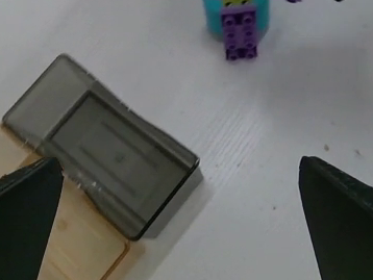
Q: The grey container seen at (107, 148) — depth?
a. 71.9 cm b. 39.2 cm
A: b
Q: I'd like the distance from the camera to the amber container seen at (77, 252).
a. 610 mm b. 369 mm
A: b
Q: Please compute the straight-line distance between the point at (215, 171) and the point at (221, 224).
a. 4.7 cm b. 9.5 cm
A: a
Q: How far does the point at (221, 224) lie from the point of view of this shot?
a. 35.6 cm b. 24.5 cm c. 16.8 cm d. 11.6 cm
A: a
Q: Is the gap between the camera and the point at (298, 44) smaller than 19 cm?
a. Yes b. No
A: b
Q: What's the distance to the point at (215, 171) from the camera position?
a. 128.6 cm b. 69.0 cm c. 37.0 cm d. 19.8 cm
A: c
